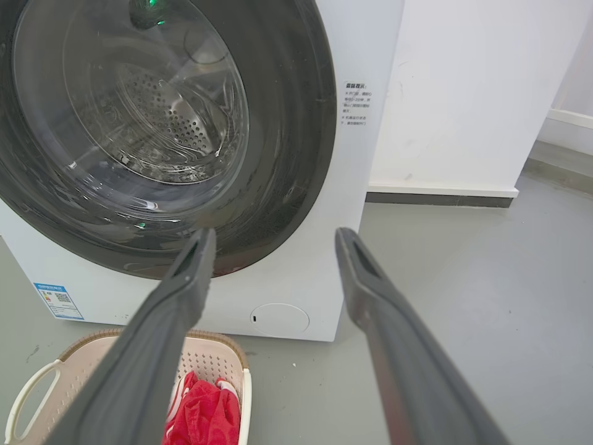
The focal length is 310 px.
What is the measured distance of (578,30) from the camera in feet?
2.65

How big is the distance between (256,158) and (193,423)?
37.9 cm

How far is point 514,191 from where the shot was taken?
108.9 cm

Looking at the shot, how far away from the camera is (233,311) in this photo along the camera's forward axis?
0.59 m

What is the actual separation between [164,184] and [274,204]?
197 mm

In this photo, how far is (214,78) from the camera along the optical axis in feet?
1.20

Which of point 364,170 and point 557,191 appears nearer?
point 364,170

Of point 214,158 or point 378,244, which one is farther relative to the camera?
point 378,244

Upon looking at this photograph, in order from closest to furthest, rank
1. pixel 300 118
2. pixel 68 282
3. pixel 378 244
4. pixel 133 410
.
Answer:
pixel 133 410 → pixel 300 118 → pixel 68 282 → pixel 378 244

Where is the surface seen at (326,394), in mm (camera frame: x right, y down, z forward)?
(55, 320, 577)

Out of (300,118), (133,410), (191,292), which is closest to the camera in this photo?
(133,410)

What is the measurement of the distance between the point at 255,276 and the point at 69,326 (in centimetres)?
48.8

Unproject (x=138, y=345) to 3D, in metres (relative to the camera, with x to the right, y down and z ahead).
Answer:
(-0.038, 0.029, 0.069)

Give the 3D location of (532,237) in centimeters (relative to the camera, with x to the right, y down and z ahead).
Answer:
(72.7, 4.6, 99.1)

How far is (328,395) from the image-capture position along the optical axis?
1.881ft

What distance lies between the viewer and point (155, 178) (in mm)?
460

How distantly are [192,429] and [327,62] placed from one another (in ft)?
1.62

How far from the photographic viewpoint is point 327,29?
0.31m

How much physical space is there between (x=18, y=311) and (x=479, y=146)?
137.6cm

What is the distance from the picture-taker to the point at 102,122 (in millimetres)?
411

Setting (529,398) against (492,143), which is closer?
(529,398)

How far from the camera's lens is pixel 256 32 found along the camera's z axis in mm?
288

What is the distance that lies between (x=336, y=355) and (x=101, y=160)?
0.57m
